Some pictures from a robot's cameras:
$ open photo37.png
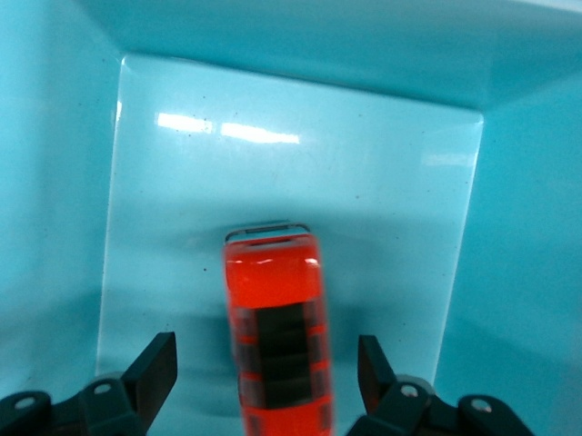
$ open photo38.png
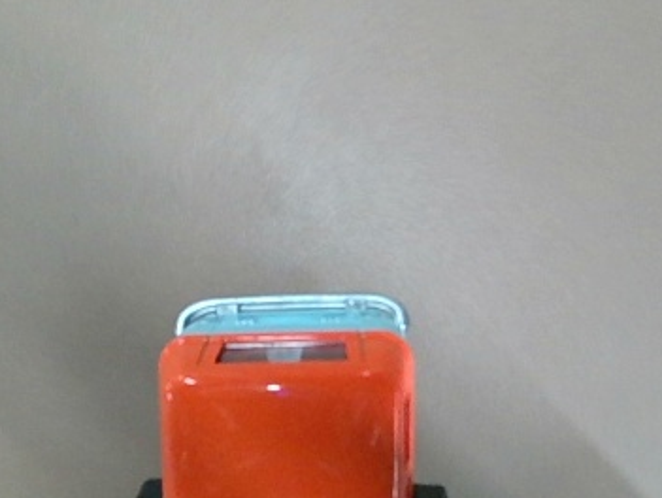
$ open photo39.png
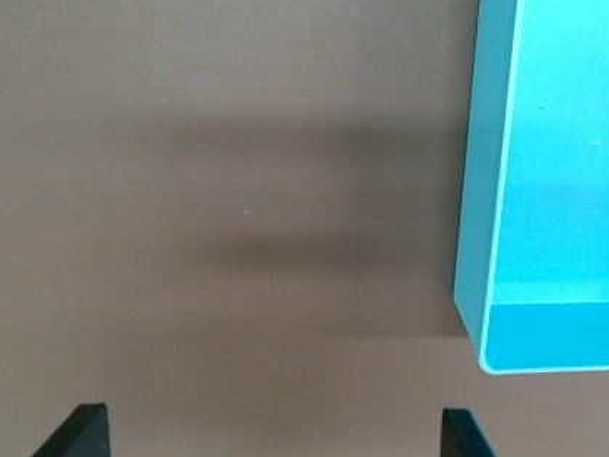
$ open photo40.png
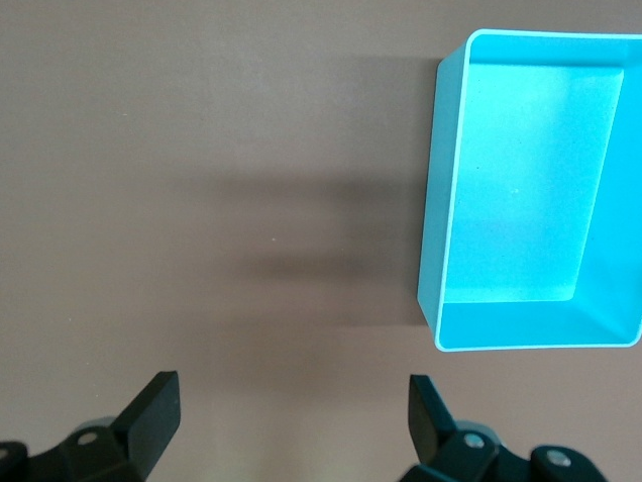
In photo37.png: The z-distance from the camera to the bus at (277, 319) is six inches.
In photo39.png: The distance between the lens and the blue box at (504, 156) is fifteen inches.
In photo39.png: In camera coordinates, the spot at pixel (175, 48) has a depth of seventeen inches.
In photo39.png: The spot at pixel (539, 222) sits twenty inches from the camera.
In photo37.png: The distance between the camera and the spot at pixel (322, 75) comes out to eight inches.
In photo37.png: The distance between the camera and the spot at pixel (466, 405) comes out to four inches.
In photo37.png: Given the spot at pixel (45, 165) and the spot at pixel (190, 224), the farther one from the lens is the spot at pixel (190, 224).
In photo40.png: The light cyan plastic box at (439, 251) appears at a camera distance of seventeen inches.
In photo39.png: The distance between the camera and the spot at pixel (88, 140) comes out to eighteen inches.
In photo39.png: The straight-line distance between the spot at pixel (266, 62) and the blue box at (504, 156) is eight inches.
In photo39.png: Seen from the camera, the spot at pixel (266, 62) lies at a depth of eighteen inches.
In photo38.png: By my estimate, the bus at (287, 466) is five inches from the camera.
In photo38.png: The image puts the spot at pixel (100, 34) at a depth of ten inches.
